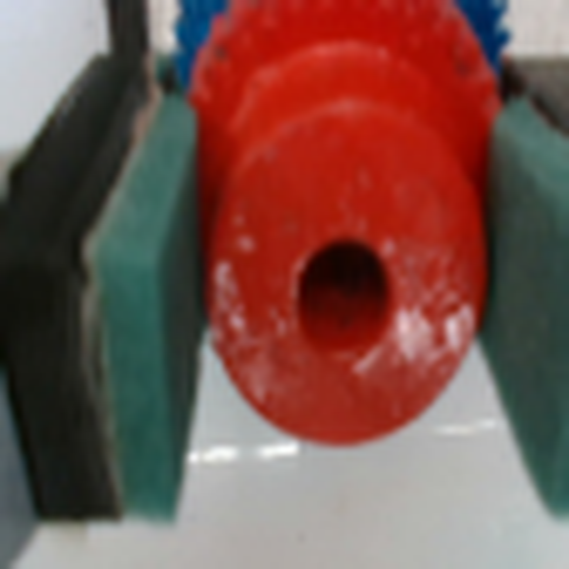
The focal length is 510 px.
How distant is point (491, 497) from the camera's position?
35.8 centimetres

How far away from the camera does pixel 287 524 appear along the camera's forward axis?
0.358m

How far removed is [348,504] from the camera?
356mm

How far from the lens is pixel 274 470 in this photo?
0.346m

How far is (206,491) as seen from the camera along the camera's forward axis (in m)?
0.348

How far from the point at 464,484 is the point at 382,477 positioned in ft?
0.213

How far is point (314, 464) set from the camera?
34.5 cm

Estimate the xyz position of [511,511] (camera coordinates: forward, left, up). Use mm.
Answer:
(361, -178, -178)

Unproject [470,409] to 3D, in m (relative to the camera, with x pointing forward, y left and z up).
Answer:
(0.340, -0.130, -0.087)

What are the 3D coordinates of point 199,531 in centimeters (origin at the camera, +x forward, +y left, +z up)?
(35.7, 6.6, -18.6)

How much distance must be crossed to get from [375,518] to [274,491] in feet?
0.271

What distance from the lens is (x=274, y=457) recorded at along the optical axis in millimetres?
343

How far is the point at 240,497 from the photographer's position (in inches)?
13.81

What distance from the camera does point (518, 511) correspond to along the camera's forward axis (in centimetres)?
36.1

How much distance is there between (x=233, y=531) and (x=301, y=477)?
2.81 inches

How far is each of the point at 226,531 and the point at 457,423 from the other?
0.620ft
